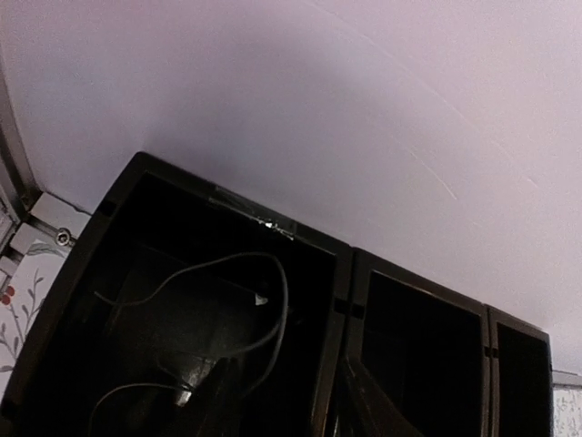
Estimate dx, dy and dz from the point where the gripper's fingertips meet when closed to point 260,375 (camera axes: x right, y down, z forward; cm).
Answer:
(-1.7, 4.4, 7.4)

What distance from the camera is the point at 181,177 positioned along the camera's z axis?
0.452ft

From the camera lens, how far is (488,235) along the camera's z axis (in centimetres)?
13.7

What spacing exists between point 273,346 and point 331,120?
139 millimetres

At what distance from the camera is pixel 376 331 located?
0.727ft

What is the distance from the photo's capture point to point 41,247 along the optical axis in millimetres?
158

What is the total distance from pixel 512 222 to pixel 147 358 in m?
0.209

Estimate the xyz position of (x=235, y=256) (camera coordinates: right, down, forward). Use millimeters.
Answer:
(-30, 24, 172)

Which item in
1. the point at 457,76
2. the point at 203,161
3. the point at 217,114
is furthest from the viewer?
the point at 203,161

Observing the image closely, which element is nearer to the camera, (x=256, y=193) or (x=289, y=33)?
(x=289, y=33)

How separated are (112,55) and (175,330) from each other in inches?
5.88

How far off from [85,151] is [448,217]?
194 millimetres

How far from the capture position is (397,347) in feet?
0.733

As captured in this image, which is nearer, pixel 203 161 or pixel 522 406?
pixel 203 161

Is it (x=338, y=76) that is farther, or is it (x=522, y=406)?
(x=522, y=406)

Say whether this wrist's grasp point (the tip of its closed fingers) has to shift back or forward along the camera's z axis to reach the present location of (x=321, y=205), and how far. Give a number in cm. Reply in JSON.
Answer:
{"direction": "forward", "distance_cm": 5.2}

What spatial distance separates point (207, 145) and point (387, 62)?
81 mm

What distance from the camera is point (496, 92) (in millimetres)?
83

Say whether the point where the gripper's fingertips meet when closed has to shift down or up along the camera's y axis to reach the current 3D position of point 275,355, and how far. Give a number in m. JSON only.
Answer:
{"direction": "down", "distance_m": 0.034}

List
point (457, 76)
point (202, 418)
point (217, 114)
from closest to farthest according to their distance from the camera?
point (202, 418) < point (457, 76) < point (217, 114)

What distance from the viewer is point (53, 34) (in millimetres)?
90

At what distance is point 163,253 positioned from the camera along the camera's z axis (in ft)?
0.616

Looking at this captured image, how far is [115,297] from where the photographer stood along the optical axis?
158 millimetres

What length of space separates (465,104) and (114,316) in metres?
0.201

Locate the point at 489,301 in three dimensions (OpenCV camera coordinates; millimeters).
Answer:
(148, 64, 189)

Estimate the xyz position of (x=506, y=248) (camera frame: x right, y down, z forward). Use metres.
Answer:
(0.121, 0.019, 0.141)

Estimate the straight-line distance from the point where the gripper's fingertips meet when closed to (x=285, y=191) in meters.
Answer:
0.079
